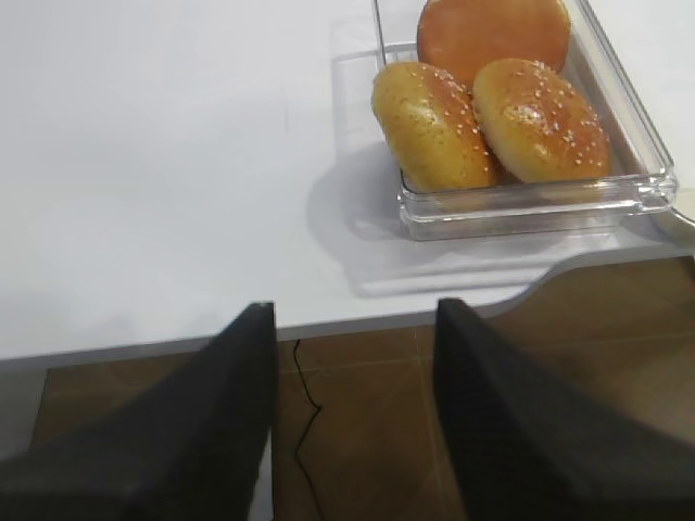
How far does the spot at (328, 119) lie from the point of view of this shot? Report lengths in cm.
around 37.7 cm

Which has the larger depth value, the spot at (61, 345) or the spot at (621, 347)?
the spot at (621, 347)

Compute the depth of the spot at (531, 131) in camera coordinates. Report lengths in cm.
around 26.1 cm

I'm trying to figure out if the spot at (165, 224) or the spot at (168, 410) is closer to the camera. Which?
the spot at (168, 410)

Say the depth of the spot at (391, 203). Report lengths in cm.
around 32.9 cm

